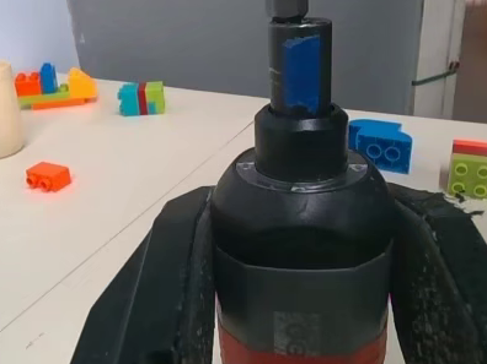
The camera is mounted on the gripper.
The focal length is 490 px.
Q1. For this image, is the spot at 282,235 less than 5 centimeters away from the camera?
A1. nope

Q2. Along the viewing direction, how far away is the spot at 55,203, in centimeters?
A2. Maybe 39.8 centimeters.

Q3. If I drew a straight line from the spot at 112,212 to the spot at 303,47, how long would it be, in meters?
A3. Looks like 0.330 meters.

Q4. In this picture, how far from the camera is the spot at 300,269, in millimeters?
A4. Roughly 78 millimeters.

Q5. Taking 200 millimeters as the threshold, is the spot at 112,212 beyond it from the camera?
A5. yep

